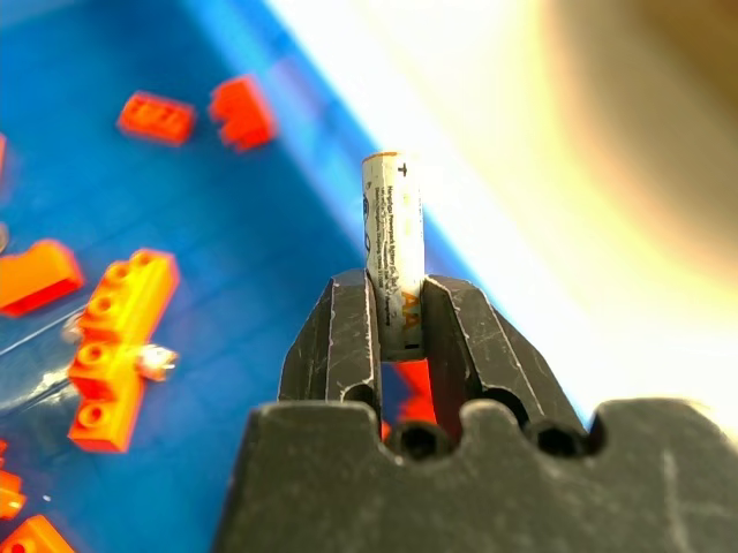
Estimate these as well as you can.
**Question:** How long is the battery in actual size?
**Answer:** 1.9 in

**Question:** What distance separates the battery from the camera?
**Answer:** 4.0 in

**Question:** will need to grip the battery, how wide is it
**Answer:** 0.5 in

